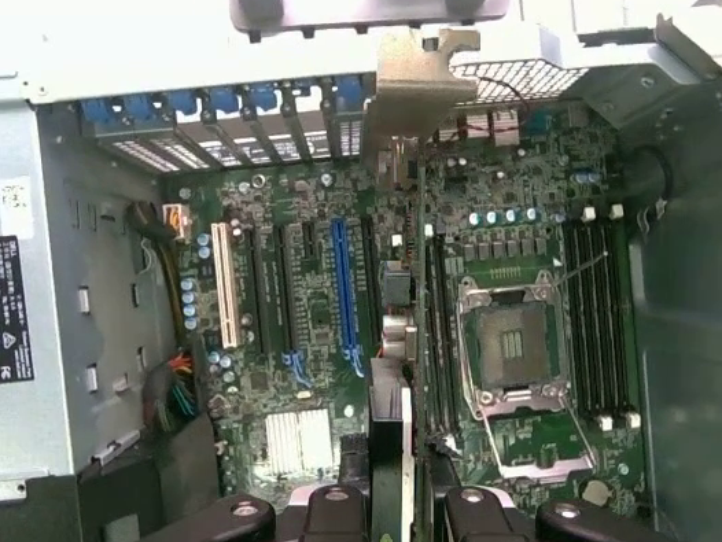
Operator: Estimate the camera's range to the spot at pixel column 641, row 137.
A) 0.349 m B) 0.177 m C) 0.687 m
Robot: A) 0.349 m
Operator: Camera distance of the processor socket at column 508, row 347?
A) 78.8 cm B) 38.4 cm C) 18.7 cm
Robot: B) 38.4 cm
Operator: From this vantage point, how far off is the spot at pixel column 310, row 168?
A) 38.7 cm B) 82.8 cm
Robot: A) 38.7 cm
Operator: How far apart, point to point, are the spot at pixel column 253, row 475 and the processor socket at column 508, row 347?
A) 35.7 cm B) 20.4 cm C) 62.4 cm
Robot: B) 20.4 cm
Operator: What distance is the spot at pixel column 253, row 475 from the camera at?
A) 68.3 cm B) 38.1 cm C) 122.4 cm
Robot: B) 38.1 cm
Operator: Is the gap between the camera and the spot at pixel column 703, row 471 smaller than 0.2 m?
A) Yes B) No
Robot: B) No
